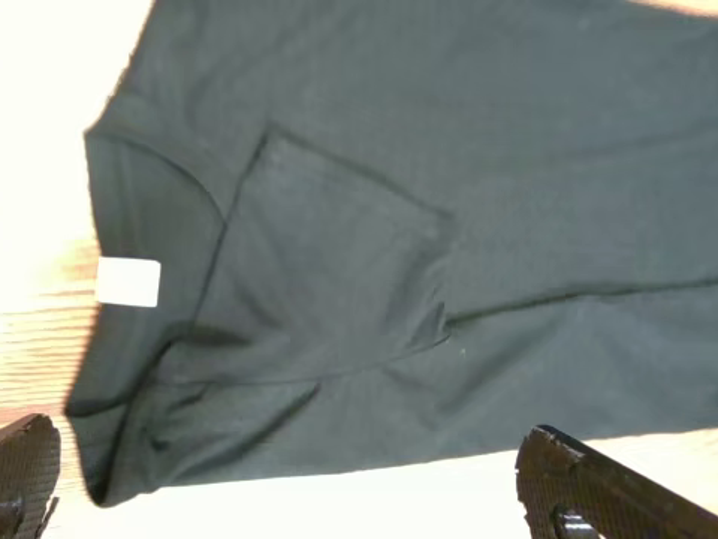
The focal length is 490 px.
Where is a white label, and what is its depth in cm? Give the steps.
Pixel: (129, 276)
Endpoints: (98, 279), (158, 284)
Size in pixels = √((158 − 98)² + (284 − 279)²) = 60 px
True size ≈ 3.6 cm
Distance = focal length × true size ÷ size in pixels = 490 × 3.6 ÷ 60 = 29.4 cm
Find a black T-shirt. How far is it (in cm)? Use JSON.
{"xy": [434, 186], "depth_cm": 34.0}
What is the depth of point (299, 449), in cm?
32.7
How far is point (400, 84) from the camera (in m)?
0.329
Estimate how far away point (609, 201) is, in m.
0.374
